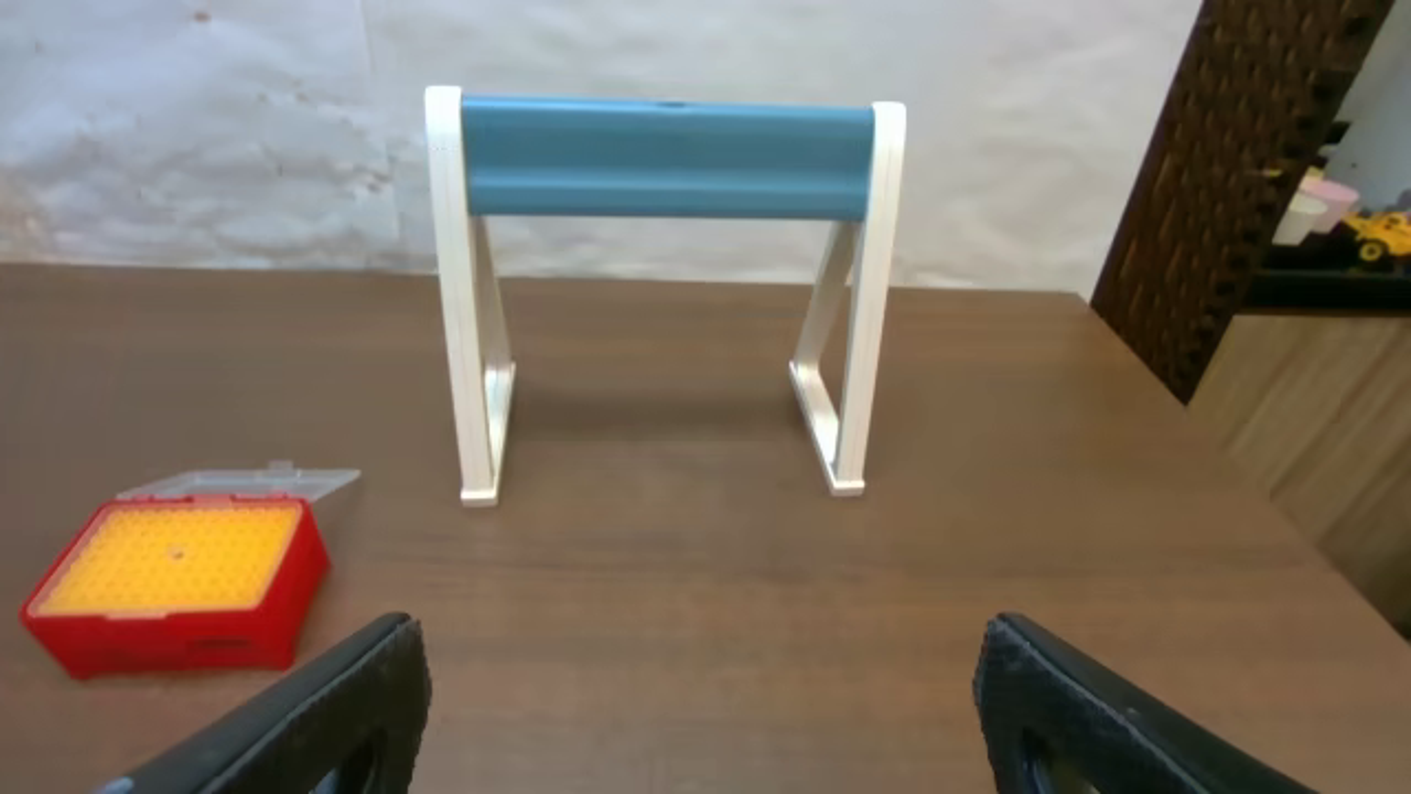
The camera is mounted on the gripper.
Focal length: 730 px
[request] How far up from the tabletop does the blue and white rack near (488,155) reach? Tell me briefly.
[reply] Its top is 0.266 m up.
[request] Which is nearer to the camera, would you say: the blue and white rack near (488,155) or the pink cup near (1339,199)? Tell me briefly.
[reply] It looks like the blue and white rack is nearer.
